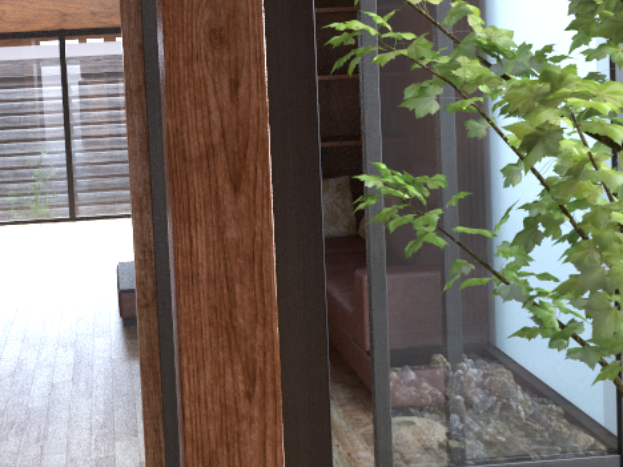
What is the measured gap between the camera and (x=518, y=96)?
68.8 inches

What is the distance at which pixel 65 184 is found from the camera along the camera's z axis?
9448 millimetres

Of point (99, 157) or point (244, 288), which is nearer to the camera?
point (244, 288)

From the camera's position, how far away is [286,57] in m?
1.21

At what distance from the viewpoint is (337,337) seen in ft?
16.6

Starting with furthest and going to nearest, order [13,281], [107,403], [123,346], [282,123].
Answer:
[13,281] > [123,346] > [107,403] > [282,123]

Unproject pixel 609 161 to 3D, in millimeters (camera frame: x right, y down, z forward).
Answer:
(845, -209, 3477)

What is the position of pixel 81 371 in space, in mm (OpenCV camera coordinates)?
(-980, 592, 5019)

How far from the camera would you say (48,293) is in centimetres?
666

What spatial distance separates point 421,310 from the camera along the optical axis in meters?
3.45

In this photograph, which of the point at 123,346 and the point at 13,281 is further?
the point at 13,281

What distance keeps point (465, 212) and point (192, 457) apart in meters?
2.31

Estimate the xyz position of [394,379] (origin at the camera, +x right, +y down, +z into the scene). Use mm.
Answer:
(234, 417, 3463)

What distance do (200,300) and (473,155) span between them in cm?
232

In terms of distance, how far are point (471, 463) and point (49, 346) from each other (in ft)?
8.36

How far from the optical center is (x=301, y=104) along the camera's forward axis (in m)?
1.22

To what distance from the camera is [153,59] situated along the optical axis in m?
3.13

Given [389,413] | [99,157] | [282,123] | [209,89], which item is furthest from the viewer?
[99,157]

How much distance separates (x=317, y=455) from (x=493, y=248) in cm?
225

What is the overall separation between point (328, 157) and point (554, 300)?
470cm

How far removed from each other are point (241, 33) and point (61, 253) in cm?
703

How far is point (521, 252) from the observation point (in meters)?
2.61

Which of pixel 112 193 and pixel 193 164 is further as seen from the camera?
pixel 112 193
